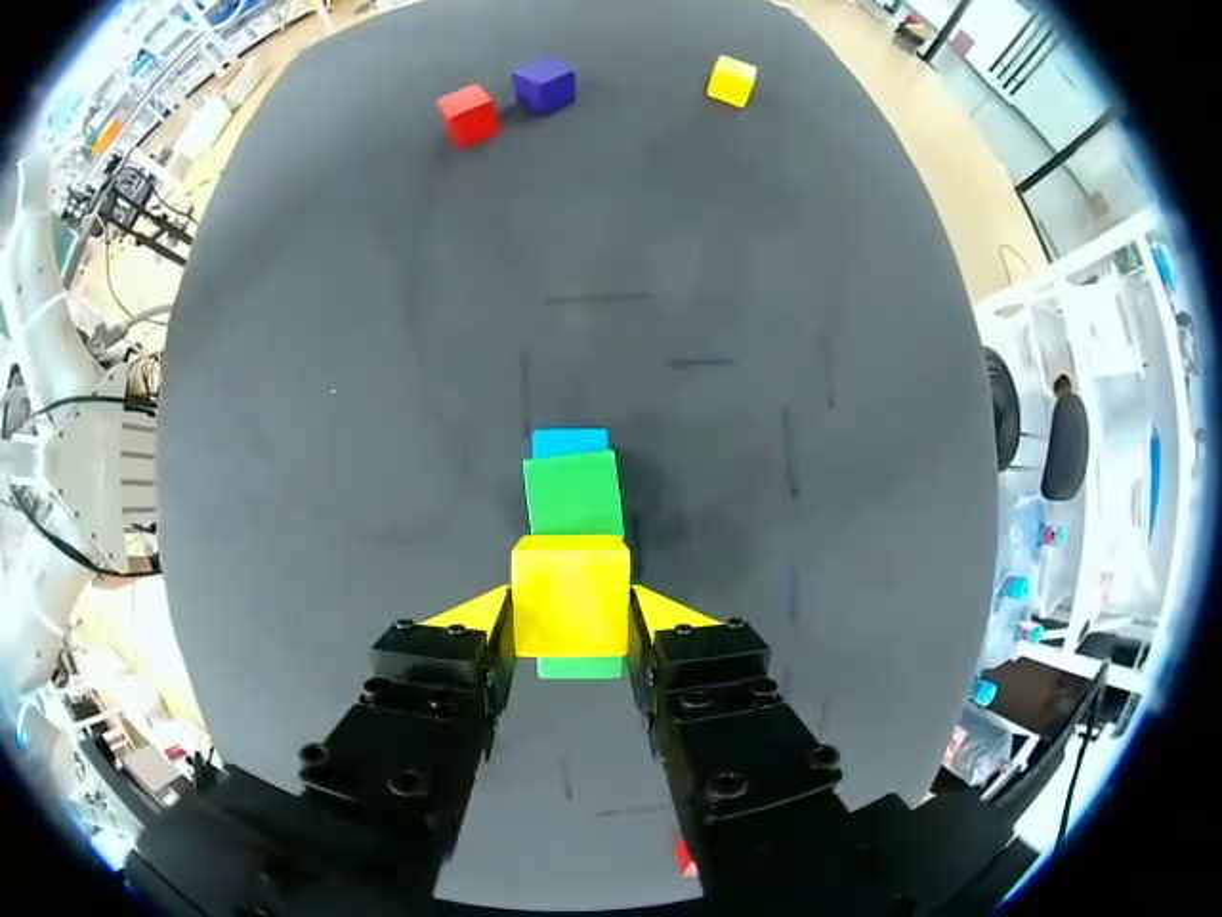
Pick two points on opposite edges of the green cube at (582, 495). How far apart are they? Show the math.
Physical size ≈ 3.0 cm
Endpoints: (528, 501), (619, 492)
Size in pixels = √((619 − 528)² + (501 − 492)²) = 91 px
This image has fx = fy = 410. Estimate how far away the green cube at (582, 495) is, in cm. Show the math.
Distance from the camera = focal length × physical size / size in pixels = 410 × 3.0 / 91 = 13.5 cm
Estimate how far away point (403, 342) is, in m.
0.193
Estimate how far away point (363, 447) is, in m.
0.189
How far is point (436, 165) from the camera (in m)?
0.202
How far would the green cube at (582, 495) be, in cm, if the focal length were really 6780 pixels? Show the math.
Distance from the camera = focal length × physical size / size in pixels = 6780 × 3.0 / 91 = 223.5 cm
